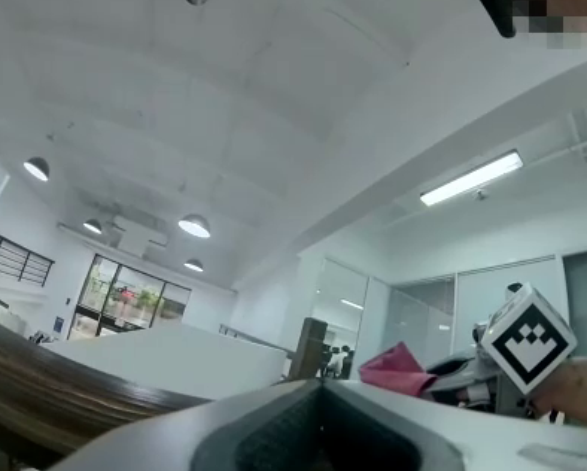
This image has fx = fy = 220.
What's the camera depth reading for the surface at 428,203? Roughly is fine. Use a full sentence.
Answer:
The surface at 428,203 sits 231 cm from the camera.
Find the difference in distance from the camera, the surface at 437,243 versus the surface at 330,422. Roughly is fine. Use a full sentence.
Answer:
The depth gap between the surface at 330,422 and the farther surface at 437,243 is 271 cm.
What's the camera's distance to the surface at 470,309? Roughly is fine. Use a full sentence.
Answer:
The surface at 470,309 appears at a camera distance of 199 cm.
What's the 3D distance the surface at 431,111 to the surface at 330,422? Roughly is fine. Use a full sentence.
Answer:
Measured point to point, the surface at 431,111 and the surface at 330,422 are 153 cm apart.
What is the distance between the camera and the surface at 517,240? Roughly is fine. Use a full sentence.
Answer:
The range from the camera to the surface at 517,240 is 178 cm.
